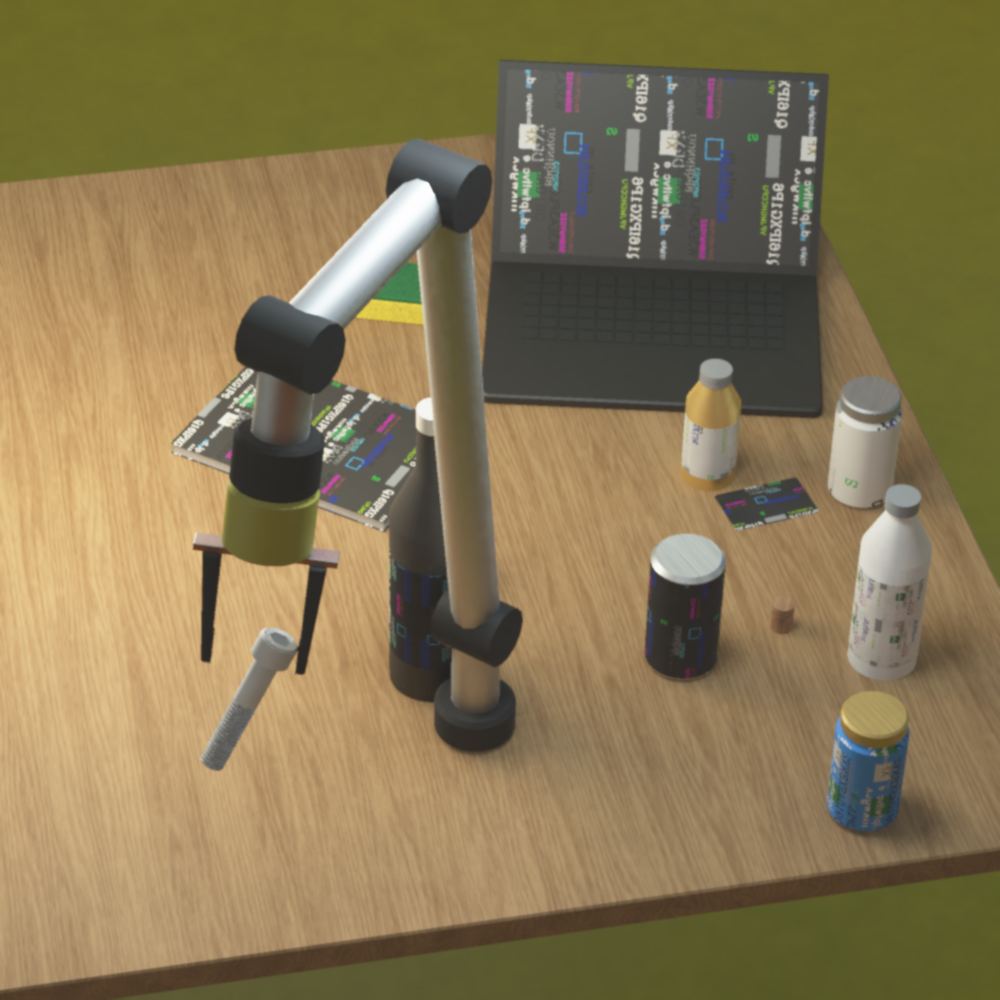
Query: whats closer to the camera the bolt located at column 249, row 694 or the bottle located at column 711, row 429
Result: the bolt
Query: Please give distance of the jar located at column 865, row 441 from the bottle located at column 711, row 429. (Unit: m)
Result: 0.14 m
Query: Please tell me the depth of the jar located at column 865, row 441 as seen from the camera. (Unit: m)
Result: 2.99 m
